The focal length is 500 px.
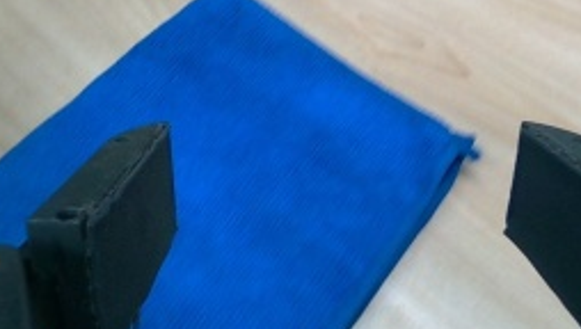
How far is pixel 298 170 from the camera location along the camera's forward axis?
8.07 inches

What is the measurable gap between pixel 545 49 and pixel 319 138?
0.394ft

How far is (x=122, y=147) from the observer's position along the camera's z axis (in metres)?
0.089

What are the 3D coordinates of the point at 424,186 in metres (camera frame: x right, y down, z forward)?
(0.053, 0.008, 0.196)

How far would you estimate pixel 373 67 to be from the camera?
0.753 feet

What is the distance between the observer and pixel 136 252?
8.2 centimetres

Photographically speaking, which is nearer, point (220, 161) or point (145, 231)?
point (145, 231)

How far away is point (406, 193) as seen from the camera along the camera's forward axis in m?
0.198

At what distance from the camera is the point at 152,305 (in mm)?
183

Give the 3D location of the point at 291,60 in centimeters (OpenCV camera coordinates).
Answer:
(0.1, -4.8, 22.4)

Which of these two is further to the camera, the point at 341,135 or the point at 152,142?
the point at 341,135

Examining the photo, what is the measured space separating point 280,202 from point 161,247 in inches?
4.24

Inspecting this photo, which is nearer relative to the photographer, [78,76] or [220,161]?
[220,161]

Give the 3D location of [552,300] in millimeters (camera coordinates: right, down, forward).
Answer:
(94, 48, 180)

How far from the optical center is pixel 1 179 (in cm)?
20.7

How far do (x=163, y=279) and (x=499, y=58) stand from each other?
177mm

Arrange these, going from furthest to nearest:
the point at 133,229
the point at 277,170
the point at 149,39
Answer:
the point at 149,39
the point at 277,170
the point at 133,229

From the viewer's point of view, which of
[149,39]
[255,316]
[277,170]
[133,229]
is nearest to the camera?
[133,229]

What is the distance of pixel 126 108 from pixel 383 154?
0.113 m

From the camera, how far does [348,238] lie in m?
0.191

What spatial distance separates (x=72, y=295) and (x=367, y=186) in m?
0.144

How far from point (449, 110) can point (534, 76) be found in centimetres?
4.6

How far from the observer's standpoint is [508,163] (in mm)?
205
